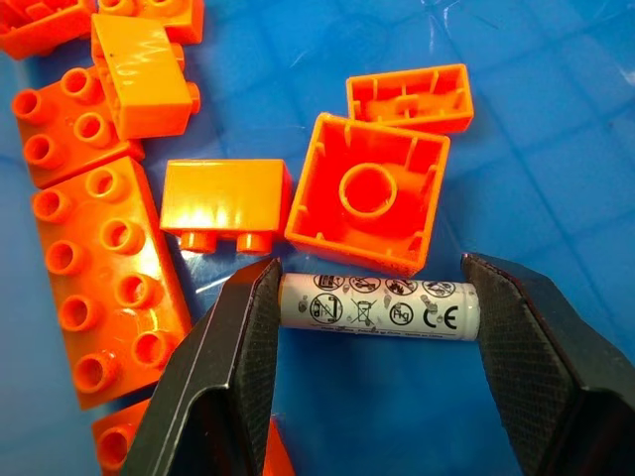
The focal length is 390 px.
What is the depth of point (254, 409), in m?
0.069
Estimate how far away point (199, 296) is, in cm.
11.2
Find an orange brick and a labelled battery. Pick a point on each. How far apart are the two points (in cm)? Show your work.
Orange brick: pixel (122, 309), depth ≈ 10.1 cm
Labelled battery: pixel (435, 309), depth ≈ 9.4 cm
Difference across the image ≈ 7.9 cm
Depth difference = 10.1 - 9.4 = 0.7 cm
Straight-line distance = √(difference across the image² + depth difference²) = √(7.9² + 0.7²) = 7.9 cm
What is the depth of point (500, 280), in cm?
8.2
